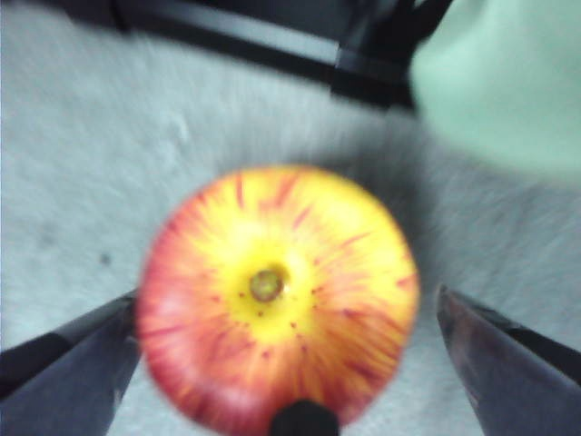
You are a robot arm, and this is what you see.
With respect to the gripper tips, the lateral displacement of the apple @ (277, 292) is 0.5 centimetres left.
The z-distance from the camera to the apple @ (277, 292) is 9.3 centimetres.
